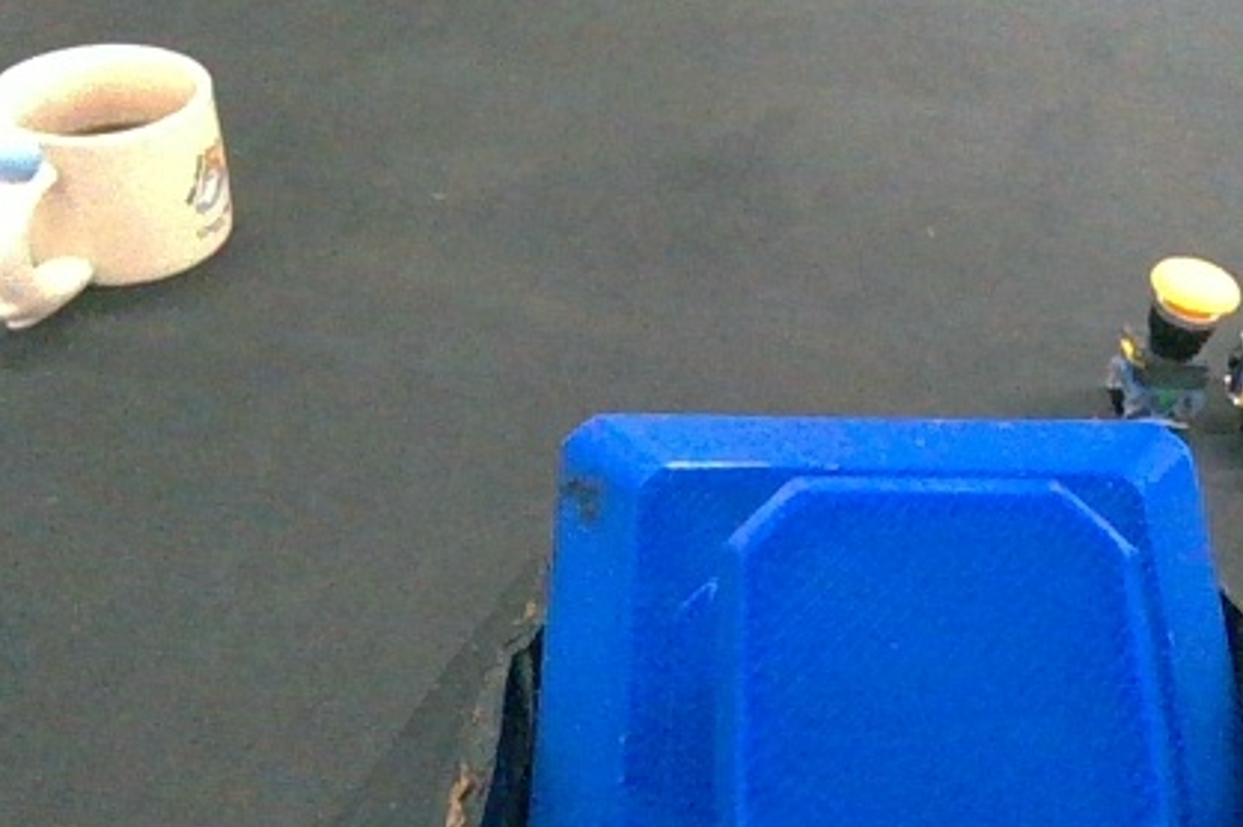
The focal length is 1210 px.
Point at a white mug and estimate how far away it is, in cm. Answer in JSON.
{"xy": [102, 171], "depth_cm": 53.8}
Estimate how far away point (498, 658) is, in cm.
7.7
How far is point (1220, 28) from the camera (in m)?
1.044
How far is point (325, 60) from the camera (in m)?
0.807
